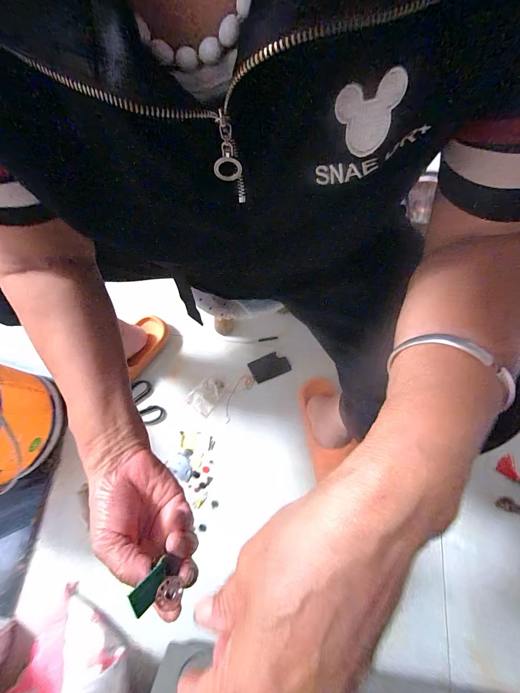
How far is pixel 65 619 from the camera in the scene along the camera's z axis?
1.659 feet

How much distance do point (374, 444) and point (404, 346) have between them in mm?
73

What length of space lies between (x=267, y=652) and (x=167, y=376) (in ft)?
1.824

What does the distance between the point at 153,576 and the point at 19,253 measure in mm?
276

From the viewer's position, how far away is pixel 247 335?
661 millimetres

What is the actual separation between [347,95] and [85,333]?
0.268 metres

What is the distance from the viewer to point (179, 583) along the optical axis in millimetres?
215

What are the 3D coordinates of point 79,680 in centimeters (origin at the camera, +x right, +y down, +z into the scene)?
(-28.2, 52.3, 44.2)

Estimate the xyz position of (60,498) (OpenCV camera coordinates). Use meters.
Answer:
(-0.404, 0.308, 0.572)

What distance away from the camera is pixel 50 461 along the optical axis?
1.895ft

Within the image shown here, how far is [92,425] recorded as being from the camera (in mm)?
257

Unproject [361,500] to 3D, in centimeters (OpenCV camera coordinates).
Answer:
(4.1, 6.2, 11.4)

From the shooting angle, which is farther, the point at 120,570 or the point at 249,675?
the point at 120,570

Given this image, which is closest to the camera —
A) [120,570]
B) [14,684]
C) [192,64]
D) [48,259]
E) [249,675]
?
[249,675]

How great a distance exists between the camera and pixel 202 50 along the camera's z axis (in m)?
0.126

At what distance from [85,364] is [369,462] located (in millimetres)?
253

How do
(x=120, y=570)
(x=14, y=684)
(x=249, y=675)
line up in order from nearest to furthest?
(x=249, y=675) → (x=120, y=570) → (x=14, y=684)

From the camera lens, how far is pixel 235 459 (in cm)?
58.9

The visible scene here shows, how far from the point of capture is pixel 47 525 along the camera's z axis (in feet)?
1.814

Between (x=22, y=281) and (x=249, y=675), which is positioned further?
(x=22, y=281)

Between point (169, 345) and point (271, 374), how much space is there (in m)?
0.236

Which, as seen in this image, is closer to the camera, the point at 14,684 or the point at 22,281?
the point at 22,281

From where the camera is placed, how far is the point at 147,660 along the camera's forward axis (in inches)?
19.11
